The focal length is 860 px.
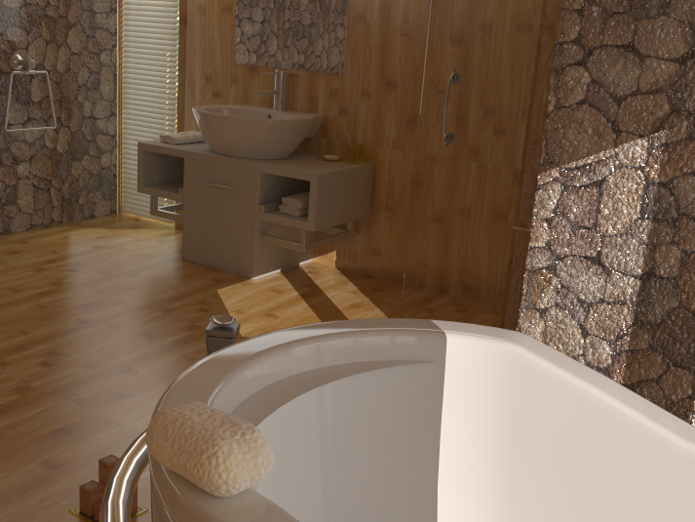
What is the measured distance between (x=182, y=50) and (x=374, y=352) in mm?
3647

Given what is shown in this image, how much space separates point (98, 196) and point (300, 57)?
160 cm

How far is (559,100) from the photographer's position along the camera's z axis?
2488 millimetres

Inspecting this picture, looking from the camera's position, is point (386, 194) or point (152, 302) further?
point (386, 194)

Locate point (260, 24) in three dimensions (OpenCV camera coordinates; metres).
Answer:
(-0.45, -1.23, 4.50)

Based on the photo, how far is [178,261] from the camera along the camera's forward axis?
4427mm

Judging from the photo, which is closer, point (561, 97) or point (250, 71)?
point (561, 97)

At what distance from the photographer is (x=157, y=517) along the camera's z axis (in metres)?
1.09

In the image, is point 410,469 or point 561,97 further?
point 561,97

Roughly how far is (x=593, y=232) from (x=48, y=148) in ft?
10.9

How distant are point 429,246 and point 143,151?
180 cm

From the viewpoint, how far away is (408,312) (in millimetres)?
3467

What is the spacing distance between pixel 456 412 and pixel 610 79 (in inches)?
48.0

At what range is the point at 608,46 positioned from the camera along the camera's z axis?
239 centimetres

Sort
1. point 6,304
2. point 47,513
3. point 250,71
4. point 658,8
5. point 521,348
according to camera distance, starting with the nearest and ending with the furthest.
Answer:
1. point 521,348
2. point 47,513
3. point 658,8
4. point 6,304
5. point 250,71

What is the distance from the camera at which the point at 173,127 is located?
4.95 m

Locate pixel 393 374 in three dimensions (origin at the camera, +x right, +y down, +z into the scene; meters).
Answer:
(0.08, 0.21, 1.60)

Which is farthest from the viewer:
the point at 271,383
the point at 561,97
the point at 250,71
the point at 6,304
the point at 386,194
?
the point at 250,71

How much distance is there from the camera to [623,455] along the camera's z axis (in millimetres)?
1497

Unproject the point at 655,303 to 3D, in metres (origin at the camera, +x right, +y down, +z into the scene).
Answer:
(0.86, 0.12, 2.45)

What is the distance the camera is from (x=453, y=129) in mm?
3309

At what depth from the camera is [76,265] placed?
4207mm

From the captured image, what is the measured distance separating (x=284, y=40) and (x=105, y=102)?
50.0 inches
